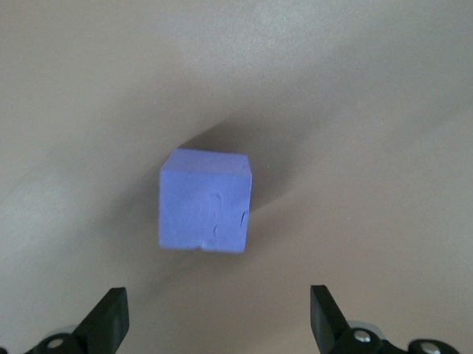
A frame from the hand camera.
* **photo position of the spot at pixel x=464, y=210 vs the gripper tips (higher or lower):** higher
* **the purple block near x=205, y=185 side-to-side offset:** 13 millimeters to the left
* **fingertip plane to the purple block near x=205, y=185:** 58 millimeters
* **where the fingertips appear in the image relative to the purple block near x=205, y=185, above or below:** below
